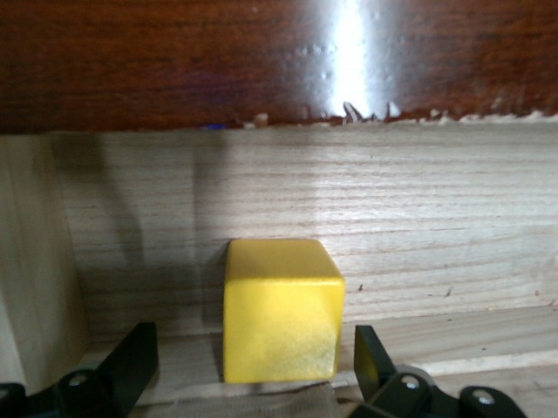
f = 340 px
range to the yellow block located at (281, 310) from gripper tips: 38 mm
